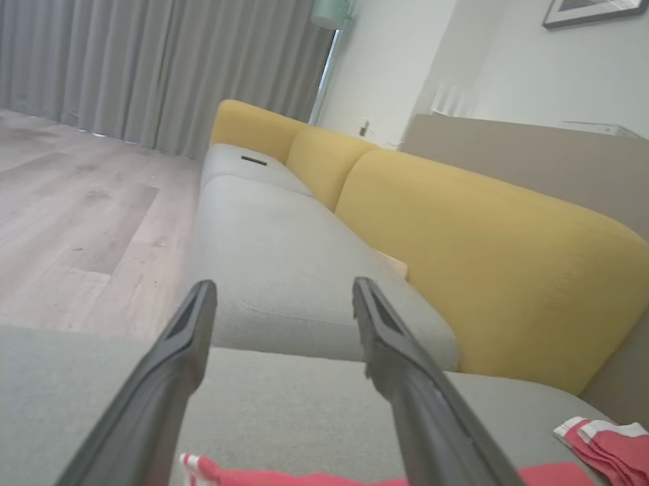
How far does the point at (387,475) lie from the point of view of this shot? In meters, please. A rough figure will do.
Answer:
0.31 m.
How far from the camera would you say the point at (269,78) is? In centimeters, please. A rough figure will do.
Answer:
344 cm.
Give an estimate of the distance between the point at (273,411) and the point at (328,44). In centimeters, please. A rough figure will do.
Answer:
381 cm.
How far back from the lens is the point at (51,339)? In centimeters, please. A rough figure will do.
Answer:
33 cm.
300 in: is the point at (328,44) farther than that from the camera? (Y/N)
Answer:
N.
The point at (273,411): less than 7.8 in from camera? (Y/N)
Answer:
N.
